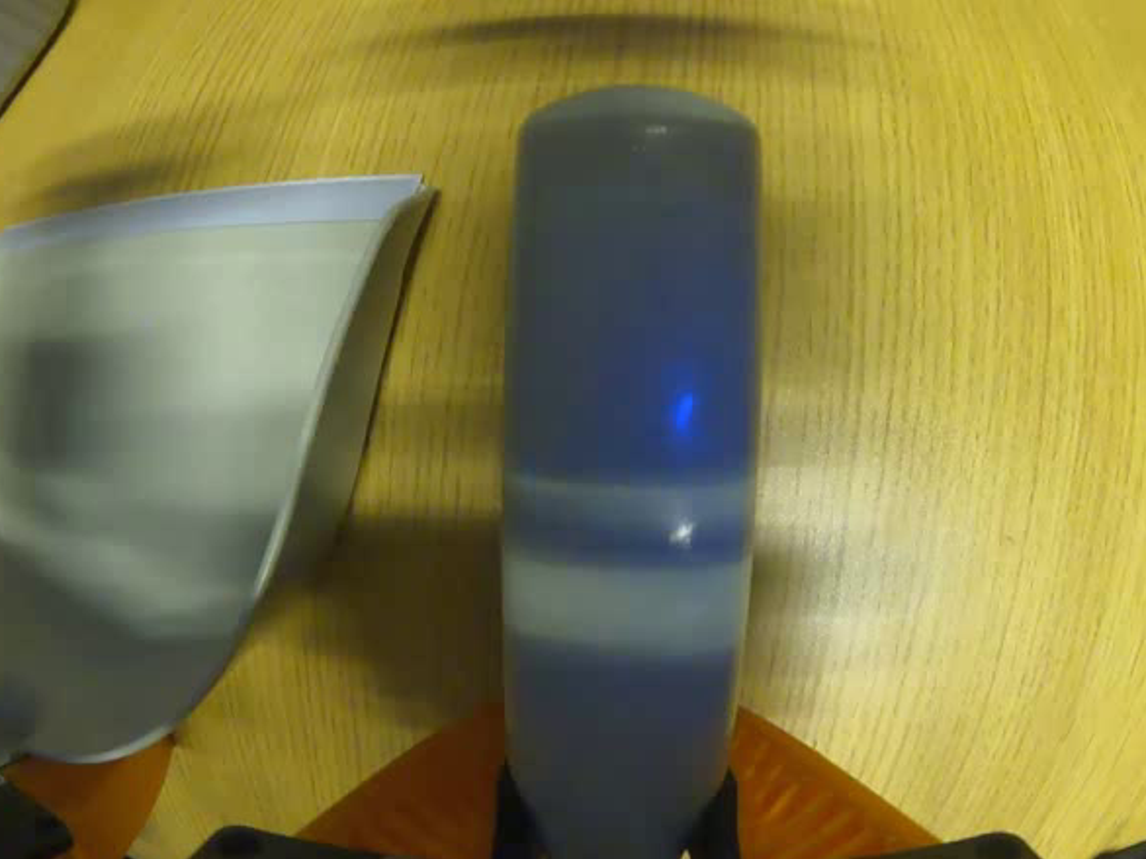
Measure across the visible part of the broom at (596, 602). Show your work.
Physical size ≈ 3.4 cm
Edges: (502, 601), (745, 604)
Size in pixels = sqrt((745 - 502)^2 + (604 - 601)^2) = 243 px
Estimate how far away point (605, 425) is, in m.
0.077
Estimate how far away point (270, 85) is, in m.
0.123
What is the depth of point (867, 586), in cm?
12.8
